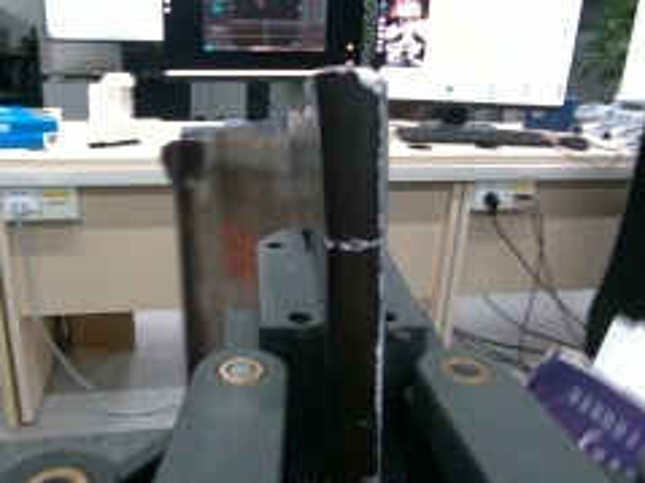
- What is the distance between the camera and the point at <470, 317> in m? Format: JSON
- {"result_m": 2.25}
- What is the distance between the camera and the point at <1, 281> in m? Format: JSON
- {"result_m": 1.36}
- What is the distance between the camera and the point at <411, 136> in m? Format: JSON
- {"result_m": 1.68}
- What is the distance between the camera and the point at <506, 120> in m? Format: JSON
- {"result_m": 1.96}
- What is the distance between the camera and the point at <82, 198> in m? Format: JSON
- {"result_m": 1.34}
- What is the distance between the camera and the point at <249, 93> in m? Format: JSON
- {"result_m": 1.86}
